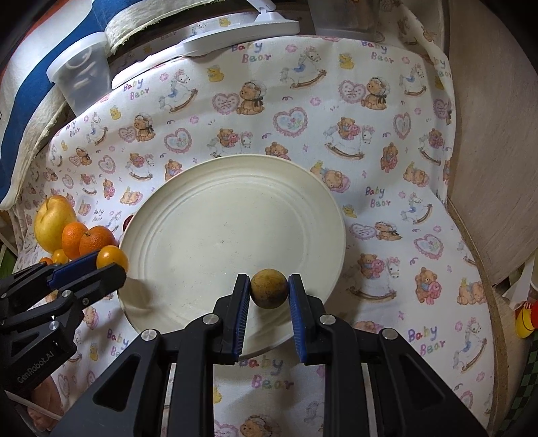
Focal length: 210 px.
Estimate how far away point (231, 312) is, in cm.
8.5
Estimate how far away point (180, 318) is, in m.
0.135
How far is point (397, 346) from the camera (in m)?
0.057
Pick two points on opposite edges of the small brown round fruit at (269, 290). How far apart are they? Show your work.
Actual size ≈ 2.4 cm
Endpoints: (269, 268), (269, 309)
Size in pixels = 309 - 268 = 41 px
